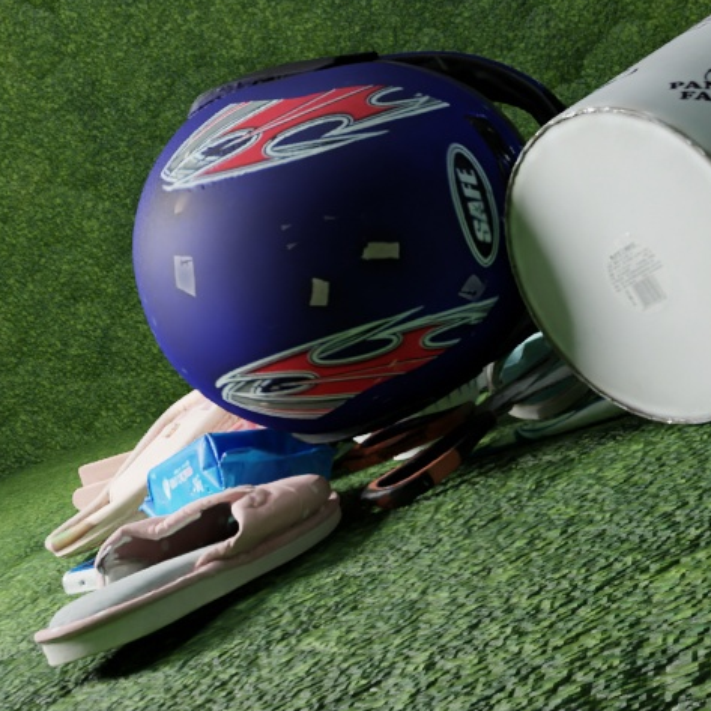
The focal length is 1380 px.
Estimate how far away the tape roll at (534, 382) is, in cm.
99.2
